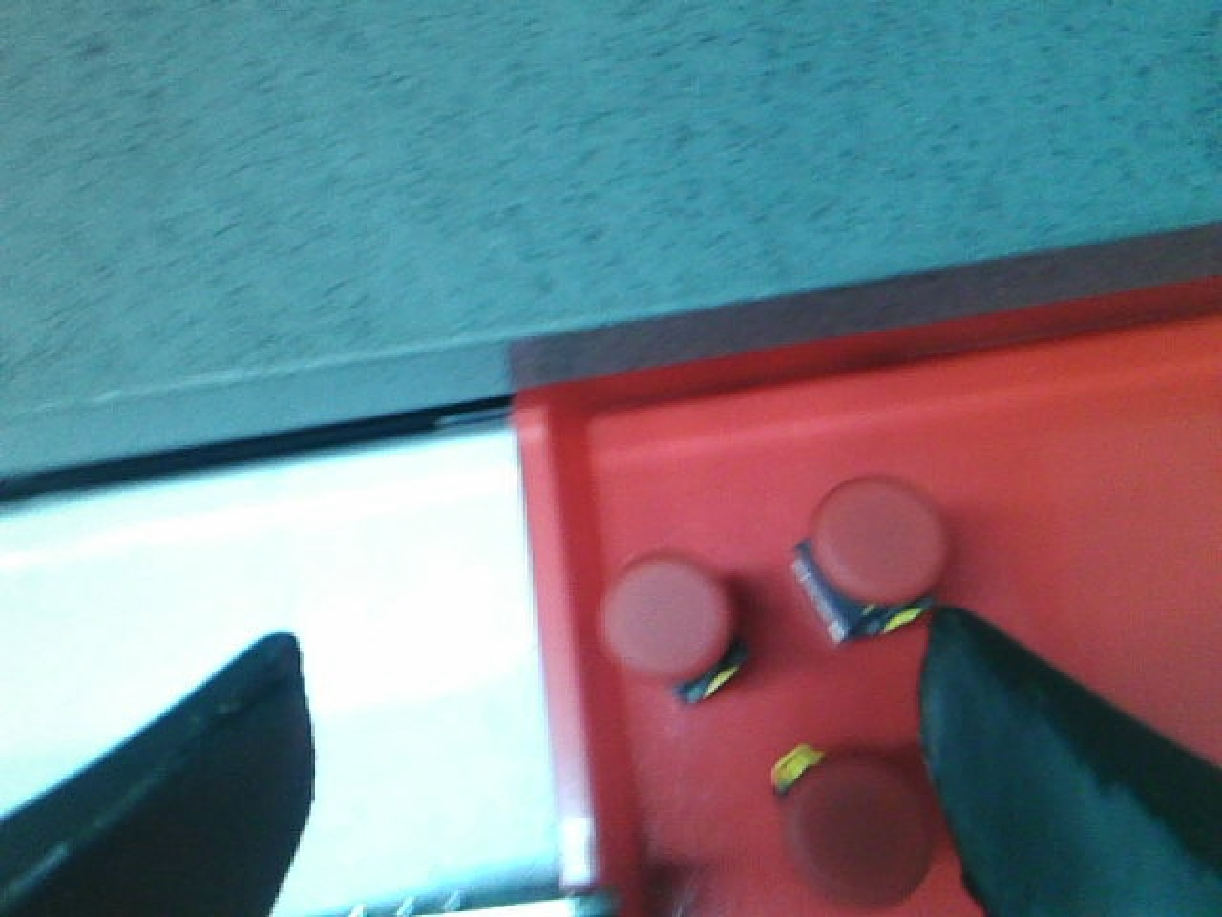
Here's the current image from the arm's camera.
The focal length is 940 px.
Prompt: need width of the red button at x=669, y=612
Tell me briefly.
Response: Roughly 1.4 inches.

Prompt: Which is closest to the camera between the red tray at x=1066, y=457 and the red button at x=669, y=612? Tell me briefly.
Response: The red button is the nearer one.

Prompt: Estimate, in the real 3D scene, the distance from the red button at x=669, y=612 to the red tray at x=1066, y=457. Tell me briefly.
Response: Looks like 6.7 inches.

